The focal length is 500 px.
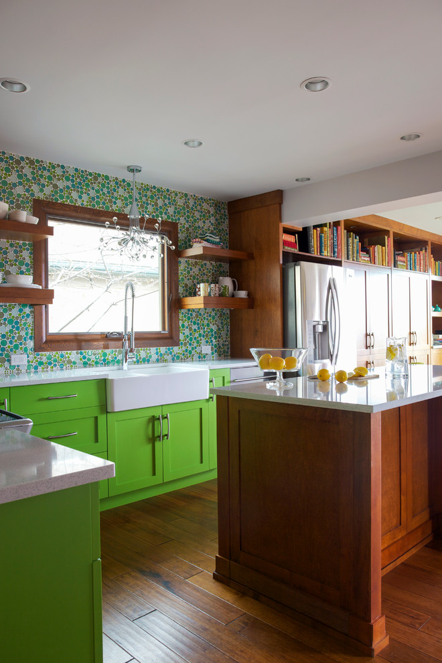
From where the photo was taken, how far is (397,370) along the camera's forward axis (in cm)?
281

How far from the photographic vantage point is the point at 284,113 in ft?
9.63

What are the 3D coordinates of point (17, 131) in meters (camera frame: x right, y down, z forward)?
(-1.29, -1.26, 3.14)

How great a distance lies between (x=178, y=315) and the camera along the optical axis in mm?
4543

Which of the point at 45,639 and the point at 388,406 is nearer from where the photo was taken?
the point at 45,639

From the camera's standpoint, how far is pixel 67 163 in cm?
374

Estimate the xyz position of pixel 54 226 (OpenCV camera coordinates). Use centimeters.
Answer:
(-127, -80, 381)

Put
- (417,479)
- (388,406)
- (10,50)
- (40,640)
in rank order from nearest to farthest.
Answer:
(40,640) → (388,406) → (10,50) → (417,479)

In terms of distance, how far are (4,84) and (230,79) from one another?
1155 millimetres

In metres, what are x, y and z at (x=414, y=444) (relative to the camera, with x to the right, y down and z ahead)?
(1.07, 0.62, 2.74)

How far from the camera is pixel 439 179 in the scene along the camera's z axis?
3.63 m

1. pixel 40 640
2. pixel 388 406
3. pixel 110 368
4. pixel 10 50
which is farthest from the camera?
pixel 110 368

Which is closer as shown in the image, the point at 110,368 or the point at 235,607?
the point at 235,607

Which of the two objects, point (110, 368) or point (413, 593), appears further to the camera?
point (110, 368)

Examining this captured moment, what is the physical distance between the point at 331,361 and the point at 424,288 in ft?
8.40

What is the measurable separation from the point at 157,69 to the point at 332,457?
1986 millimetres

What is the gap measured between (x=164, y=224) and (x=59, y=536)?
3568 mm

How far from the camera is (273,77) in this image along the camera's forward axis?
99.0 inches

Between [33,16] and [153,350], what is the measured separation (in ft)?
8.99

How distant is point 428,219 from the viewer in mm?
6000

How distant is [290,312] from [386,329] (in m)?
1.67

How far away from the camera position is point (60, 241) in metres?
3.84

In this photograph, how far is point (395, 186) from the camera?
384 centimetres
